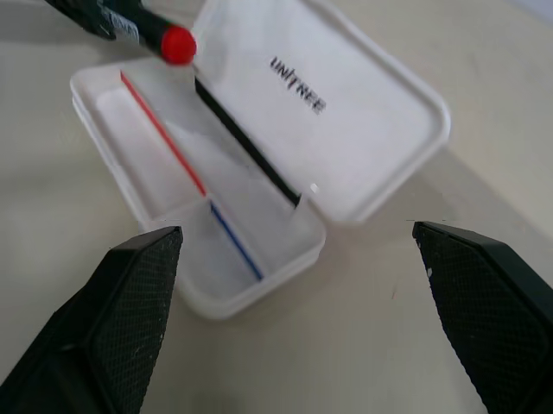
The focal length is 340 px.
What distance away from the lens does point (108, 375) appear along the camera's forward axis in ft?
0.193

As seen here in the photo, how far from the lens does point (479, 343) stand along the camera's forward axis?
0.072 meters

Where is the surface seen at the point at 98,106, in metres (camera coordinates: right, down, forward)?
(-0.123, -0.070, 0.239)

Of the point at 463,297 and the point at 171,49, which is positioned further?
the point at 171,49

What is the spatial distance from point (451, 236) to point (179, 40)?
167 mm

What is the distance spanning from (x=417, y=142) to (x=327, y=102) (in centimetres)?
6.0

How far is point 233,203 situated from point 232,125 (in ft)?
0.201

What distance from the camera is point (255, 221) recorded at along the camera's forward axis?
0.705 ft

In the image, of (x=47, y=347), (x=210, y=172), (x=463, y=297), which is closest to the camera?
(x=47, y=347)

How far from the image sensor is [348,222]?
8.19 inches

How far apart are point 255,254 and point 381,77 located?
124mm

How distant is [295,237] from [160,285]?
136mm

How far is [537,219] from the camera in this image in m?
0.272

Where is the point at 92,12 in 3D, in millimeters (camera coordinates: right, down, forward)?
(-110, -119, 208)

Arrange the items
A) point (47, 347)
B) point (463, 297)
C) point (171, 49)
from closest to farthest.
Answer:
point (47, 347) → point (463, 297) → point (171, 49)

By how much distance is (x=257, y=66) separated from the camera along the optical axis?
0.774 ft

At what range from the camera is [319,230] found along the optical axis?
21.5cm

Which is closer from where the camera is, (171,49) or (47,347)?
(47,347)

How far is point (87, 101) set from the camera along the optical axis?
0.234 meters

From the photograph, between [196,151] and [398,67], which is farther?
[196,151]

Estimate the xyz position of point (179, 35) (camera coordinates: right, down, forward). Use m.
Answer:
(-0.050, -0.091, 0.182)

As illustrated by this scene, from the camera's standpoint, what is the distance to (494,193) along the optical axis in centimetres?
28.0

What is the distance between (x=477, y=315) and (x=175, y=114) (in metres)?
0.233
